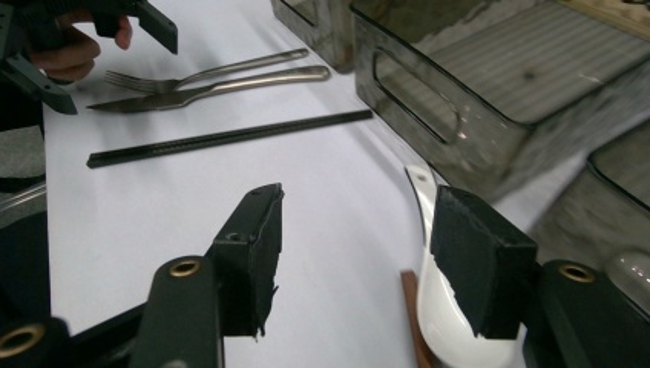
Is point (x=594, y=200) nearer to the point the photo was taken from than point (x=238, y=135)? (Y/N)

Y

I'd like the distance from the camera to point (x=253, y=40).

approximately 362 millimetres

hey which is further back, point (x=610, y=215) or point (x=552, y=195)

point (x=552, y=195)

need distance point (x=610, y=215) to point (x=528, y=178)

approximately 82 millimetres

